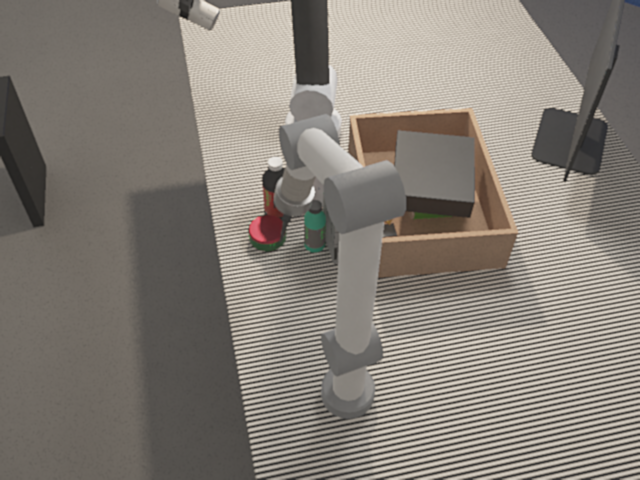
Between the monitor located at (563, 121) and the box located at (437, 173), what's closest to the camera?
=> The nearer one is the box.
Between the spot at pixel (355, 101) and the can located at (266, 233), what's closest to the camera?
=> The nearer one is the can located at (266, 233).
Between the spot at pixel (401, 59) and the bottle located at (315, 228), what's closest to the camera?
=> The nearer one is the bottle located at (315, 228).
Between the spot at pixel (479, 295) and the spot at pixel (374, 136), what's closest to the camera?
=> The nearer one is the spot at pixel (479, 295).
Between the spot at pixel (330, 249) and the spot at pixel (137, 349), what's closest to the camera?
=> The nearer one is the spot at pixel (330, 249).
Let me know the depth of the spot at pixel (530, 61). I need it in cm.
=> Its depth is about 202 cm.
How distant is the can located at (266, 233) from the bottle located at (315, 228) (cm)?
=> It comes to 12 cm.
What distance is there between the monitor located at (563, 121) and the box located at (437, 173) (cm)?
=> My estimate is 52 cm.
